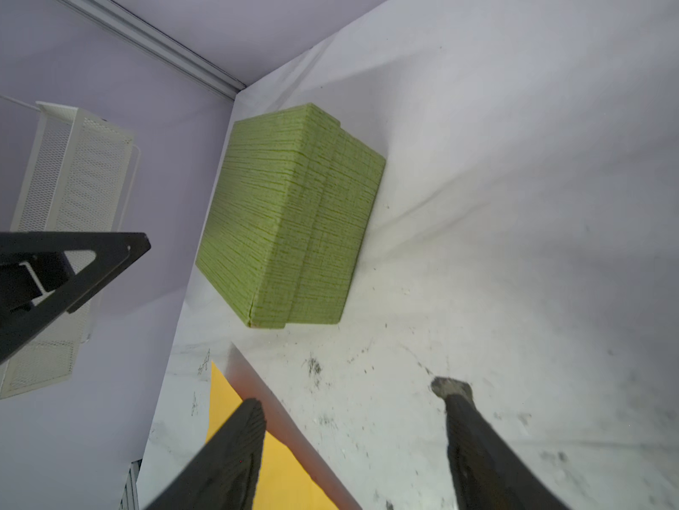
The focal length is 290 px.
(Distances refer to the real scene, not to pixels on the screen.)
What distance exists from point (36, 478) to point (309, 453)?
0.610 metres

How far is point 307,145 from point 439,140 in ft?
0.285

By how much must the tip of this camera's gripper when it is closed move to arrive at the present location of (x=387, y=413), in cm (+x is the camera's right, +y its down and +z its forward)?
(2.6, 4.3, 8.2)

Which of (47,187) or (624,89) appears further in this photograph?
(47,187)

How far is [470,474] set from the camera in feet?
0.259

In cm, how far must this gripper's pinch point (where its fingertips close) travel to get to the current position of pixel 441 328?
8.5

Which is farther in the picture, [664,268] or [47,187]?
[47,187]

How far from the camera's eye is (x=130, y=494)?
559mm

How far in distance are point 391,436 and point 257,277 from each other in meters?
0.120

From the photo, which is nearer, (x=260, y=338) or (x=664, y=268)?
(x=664, y=268)

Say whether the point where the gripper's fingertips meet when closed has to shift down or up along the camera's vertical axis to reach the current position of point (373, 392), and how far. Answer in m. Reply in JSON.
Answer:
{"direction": "down", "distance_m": 0.035}

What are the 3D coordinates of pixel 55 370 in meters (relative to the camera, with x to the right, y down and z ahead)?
(-0.369, 0.140, 0.389)

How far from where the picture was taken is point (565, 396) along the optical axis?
116 mm

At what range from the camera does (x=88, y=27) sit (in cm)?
43.7

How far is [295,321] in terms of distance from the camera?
19.7 centimetres

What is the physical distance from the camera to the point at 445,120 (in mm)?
184

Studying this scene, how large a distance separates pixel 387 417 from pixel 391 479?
0.097ft

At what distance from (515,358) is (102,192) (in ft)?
1.565

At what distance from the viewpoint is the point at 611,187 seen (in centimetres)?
11.6

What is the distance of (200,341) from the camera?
44.2 centimetres

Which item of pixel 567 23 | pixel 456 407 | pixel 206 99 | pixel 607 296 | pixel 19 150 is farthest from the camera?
pixel 206 99

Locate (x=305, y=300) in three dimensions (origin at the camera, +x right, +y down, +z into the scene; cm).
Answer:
(-2.3, 2.8, 19.6)

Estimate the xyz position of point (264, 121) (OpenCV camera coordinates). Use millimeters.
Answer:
(-54, -90, 208)

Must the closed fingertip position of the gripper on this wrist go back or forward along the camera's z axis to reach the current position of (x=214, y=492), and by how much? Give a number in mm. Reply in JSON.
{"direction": "back", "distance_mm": 29}

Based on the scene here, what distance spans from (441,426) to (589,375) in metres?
0.073

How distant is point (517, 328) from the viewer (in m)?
0.133

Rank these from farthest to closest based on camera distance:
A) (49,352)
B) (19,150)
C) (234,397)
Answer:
(19,150) > (49,352) > (234,397)
